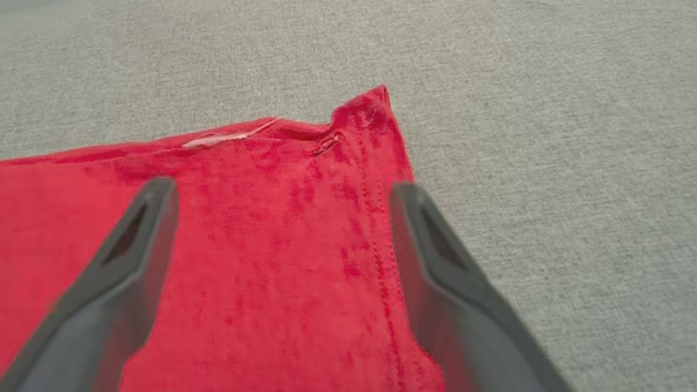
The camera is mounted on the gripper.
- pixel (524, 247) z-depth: 19.0 cm
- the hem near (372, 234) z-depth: 18.8 cm
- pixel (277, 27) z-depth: 29.1 cm
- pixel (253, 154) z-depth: 21.3 cm
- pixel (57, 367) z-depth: 6.4 cm
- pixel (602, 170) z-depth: 21.2 cm
